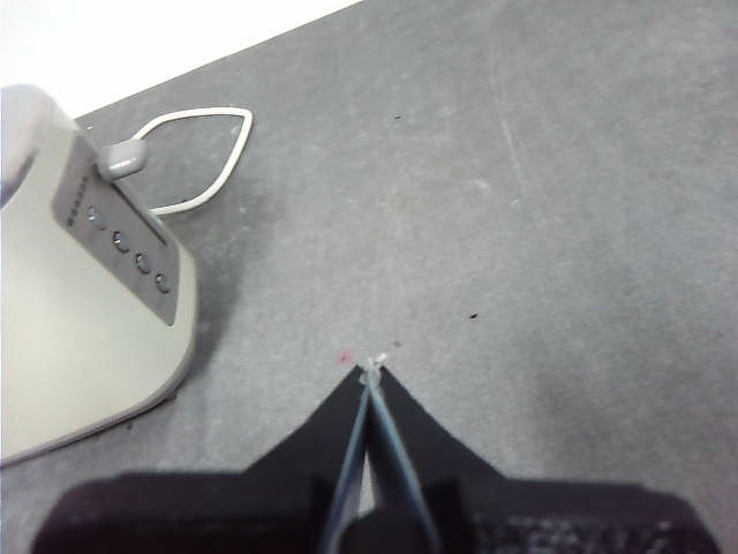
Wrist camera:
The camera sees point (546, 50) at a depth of 49.3 centimetres.
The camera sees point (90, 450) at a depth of 35.3 centimetres.
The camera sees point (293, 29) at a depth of 69.4 centimetres.
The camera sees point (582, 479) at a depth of 25.5 centimetres.
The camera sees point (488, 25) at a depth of 55.1 centimetres.
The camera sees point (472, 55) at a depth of 52.4 centimetres.
